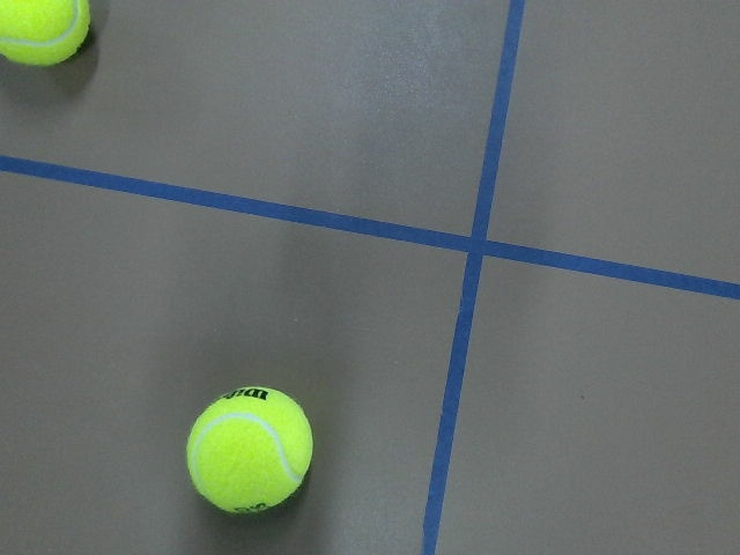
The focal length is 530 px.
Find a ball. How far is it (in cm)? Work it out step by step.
Location: (250, 442)
Endpoints: (208, 407), (293, 492)
Apparent size = √((293 - 208)² + (492 - 407)²) = 120 px
Actual size ≈ 6.5 cm
Distance = focal length · actual size / apparent size = 530 · 6.5 / 120 = 28.7 cm
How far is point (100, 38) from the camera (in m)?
0.36
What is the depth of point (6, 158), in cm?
35.4
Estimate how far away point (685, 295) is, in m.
0.35
